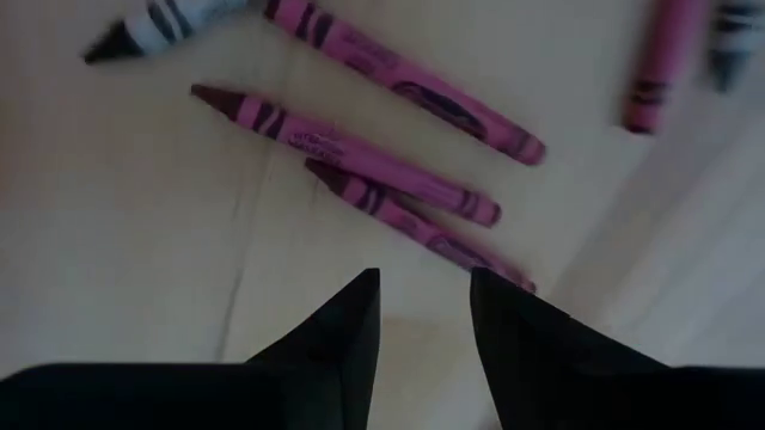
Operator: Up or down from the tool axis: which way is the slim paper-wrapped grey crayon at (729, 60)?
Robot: up
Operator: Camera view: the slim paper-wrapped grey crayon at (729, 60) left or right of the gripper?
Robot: right
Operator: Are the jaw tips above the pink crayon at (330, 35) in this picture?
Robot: no
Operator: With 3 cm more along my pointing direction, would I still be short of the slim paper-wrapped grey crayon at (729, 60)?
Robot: no
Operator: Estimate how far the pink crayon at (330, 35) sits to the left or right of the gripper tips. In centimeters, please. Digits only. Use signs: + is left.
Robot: +2.3
